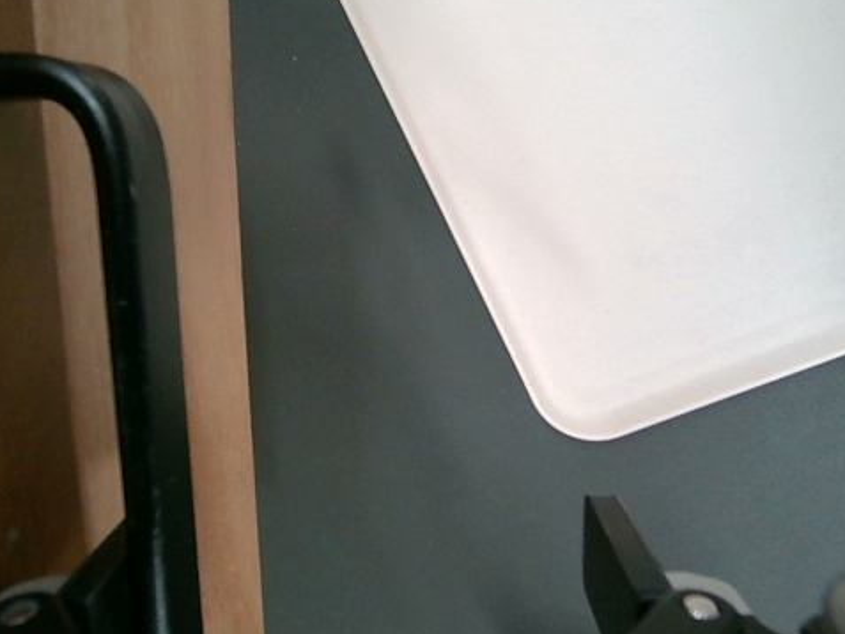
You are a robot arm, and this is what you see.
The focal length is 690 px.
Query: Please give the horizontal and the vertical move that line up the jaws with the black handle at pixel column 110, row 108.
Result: 4.2 centimetres to the left; 8.6 centimetres up.
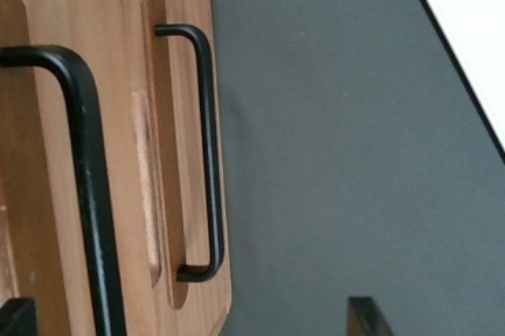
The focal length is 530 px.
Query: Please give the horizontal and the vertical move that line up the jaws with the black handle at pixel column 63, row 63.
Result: 4.2 centimetres to the left; 7.1 centimetres up.
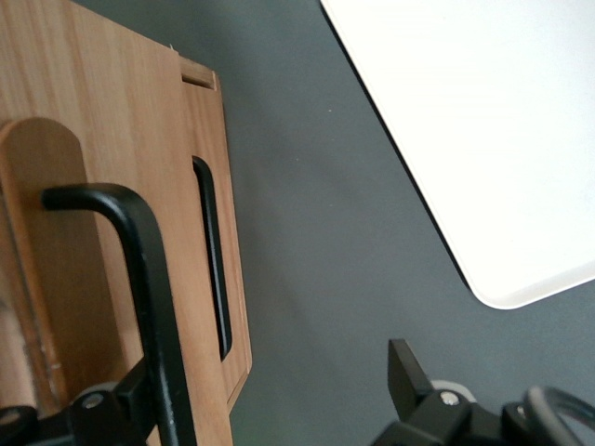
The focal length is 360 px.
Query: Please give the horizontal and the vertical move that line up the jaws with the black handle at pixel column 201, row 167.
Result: 6.2 centimetres to the left; 8.0 centimetres up.
